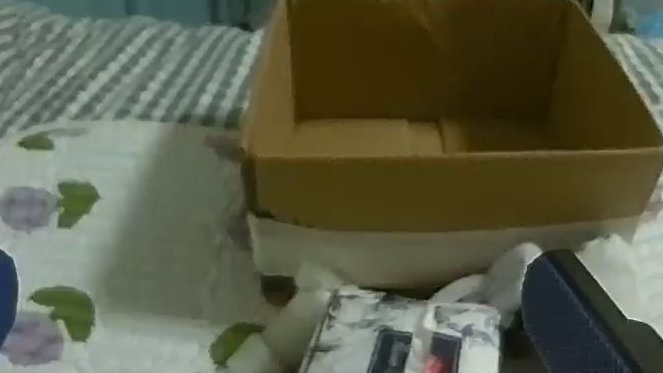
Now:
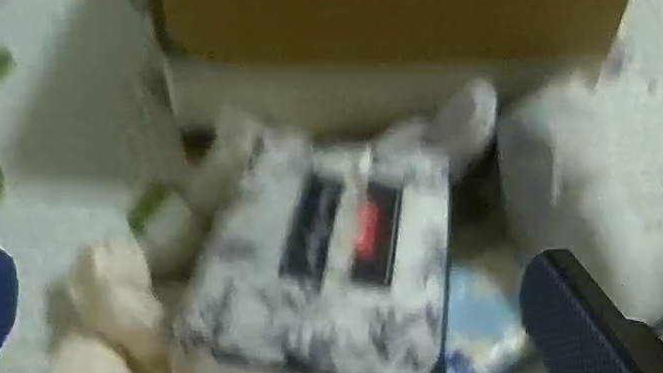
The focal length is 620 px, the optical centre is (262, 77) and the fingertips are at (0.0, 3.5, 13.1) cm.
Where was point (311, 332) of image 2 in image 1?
out of view
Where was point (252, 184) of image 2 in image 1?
[331, 337]
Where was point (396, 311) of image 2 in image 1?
out of view
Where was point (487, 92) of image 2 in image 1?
[535, 253]
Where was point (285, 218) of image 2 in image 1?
[362, 370]
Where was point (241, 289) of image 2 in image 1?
out of view
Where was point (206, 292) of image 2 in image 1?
out of view
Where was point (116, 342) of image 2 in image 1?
out of view
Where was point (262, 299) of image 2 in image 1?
out of view
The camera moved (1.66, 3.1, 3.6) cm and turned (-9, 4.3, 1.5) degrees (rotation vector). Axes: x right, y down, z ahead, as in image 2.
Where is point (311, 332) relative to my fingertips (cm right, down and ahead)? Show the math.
Match in image 1: out of view, so can't triangulate
Depth ≈ 17.0 cm
Right of the camera ≈ 1.4 cm
Down from the camera ≈ 7.4 cm
From the fingertips = (right, down, depth) - fingertips = (1.4, 7.4, 17.0) - (0.0, 3.5, 13.1) = (1.4, 3.9, 3.9) cm
Between the fingers? no
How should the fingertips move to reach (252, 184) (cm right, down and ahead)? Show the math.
Match in image 1: (331, 337)
Lens distortion: too large to triangulate
Depth ≈ 23.1 cm
Right of the camera = (x - centre x) * depth / focal length = (252 - 262) * 23.1 / 620 = -0.4 cm
Down from the camera = (y - centre y) * depth / focal length = (184 - 77) * 23.1 / 620 = 4.0 cm
From the fingertips = (right, down, depth) - fingertips = (-0.4, 4.0, 23.1) - (0.0, 3.5, 13.1) = (-0.4, 0.5, 10.0) cm
Between the fingers? no
